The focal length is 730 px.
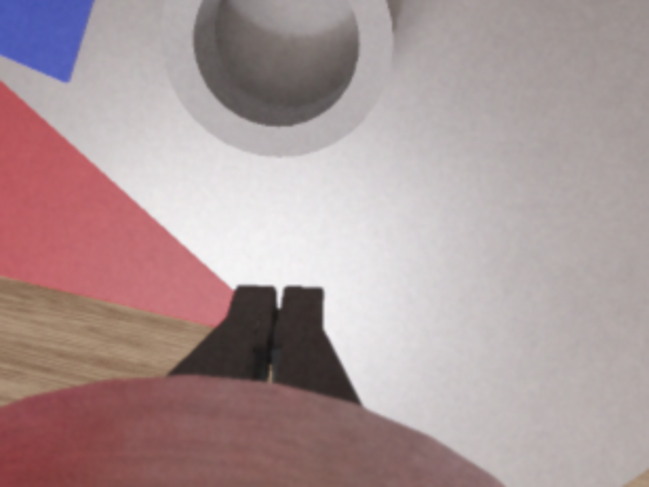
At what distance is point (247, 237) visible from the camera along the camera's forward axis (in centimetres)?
41.4

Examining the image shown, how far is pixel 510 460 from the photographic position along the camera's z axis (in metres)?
0.459

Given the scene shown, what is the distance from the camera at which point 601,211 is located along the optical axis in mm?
394

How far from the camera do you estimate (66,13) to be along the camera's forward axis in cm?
36.9

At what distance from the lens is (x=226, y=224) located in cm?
41.2

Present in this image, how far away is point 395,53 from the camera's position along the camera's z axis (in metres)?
0.370

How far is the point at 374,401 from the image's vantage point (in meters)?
0.449
